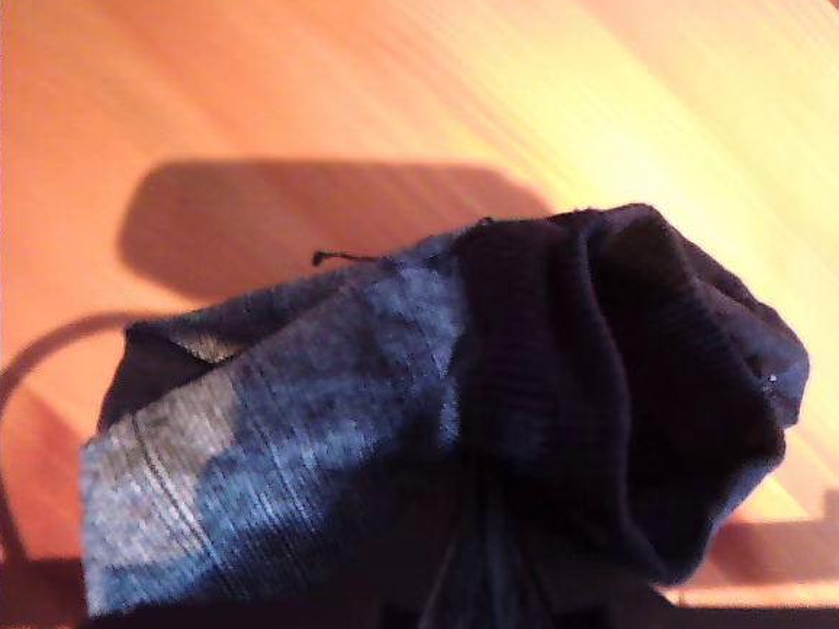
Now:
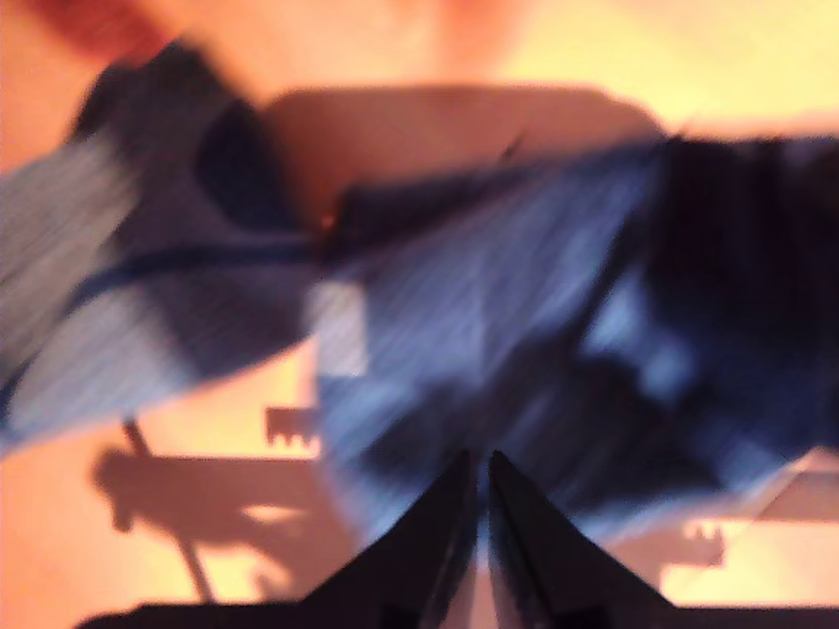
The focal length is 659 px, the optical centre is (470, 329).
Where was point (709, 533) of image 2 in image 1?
out of view
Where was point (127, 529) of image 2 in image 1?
out of view
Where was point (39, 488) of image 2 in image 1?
out of view
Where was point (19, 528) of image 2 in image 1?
out of view
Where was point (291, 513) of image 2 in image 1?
out of view
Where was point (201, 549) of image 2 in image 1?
out of view
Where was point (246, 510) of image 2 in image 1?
out of view
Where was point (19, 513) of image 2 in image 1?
out of view
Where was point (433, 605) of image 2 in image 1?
on the gripper
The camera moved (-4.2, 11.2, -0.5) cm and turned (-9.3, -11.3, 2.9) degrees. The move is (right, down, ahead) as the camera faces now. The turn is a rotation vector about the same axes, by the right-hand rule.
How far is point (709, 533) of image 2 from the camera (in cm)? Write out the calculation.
In image 1: out of view, so can't triangulate
Depth by eye ~ 15.2 cm
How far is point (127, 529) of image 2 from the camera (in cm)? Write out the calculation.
In image 1: out of view, so can't triangulate
Depth by eye ~ 16.3 cm
